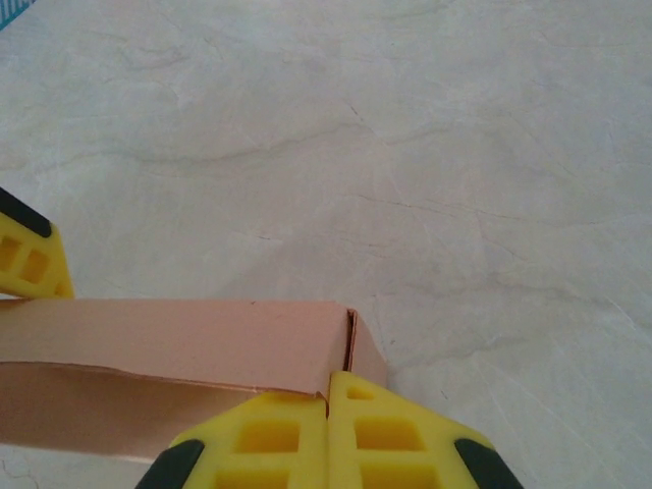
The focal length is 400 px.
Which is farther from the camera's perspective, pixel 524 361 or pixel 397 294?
pixel 397 294

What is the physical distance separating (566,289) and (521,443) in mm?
77

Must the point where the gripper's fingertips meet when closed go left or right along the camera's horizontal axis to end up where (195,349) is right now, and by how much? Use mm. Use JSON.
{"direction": "left", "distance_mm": 32}

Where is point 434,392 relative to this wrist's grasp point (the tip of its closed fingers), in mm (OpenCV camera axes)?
(52, 34, 95)

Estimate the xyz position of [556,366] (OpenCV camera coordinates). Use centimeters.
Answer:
(10.7, 5.5, 18.1)

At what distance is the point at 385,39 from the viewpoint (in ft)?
1.044

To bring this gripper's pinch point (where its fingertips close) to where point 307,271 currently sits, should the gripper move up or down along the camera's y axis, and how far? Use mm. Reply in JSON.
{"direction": "up", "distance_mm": 20}

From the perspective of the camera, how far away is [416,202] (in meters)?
0.240

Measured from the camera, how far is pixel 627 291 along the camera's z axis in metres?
0.188

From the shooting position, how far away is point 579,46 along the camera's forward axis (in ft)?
0.878

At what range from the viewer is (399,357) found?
199 millimetres

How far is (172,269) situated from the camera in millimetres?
259

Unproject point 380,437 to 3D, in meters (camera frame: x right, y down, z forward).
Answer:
(0.011, 0.035, 0.072)

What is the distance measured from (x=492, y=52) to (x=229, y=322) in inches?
11.01

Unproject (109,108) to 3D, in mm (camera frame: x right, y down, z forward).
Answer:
(-195, -127, 366)

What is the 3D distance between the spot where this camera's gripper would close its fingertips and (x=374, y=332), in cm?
11.9

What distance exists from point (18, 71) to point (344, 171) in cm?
42.2

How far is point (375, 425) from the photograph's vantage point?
71mm

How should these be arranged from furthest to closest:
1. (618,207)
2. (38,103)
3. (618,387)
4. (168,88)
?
(38,103) > (168,88) > (618,207) > (618,387)

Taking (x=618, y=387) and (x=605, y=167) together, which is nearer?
(x=618, y=387)

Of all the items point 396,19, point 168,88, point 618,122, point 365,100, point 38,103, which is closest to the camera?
point 618,122

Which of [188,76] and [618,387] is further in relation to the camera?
[188,76]

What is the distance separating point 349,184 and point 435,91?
9.5cm

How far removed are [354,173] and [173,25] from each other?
29.1 centimetres

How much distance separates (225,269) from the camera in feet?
0.819

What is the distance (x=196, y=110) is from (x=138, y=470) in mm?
263

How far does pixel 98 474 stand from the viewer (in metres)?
0.207
